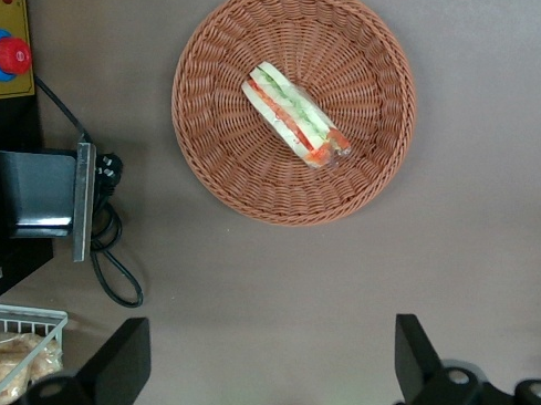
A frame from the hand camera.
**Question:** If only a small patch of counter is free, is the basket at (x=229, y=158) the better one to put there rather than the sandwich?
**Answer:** no

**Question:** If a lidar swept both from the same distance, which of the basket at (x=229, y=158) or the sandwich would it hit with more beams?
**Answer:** the basket

